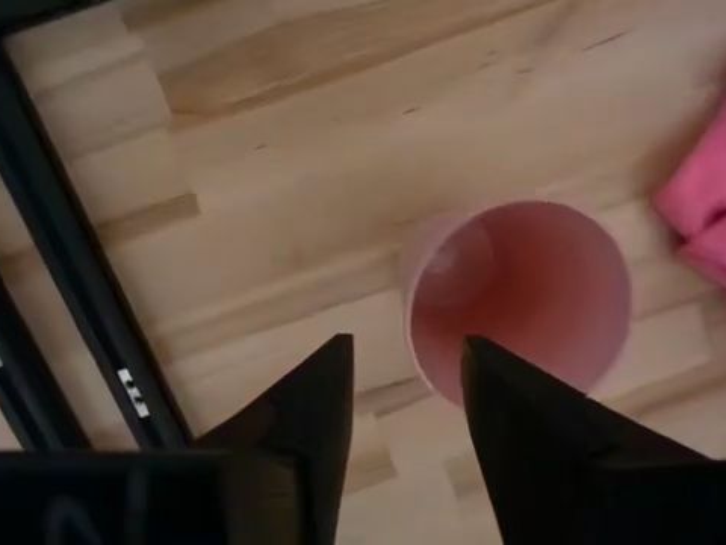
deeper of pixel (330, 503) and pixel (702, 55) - pixel (702, 55)
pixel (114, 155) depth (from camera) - 24.7 cm
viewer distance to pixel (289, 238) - 26.1 cm
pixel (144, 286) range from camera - 26.1 cm
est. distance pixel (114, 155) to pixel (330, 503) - 22.8 cm
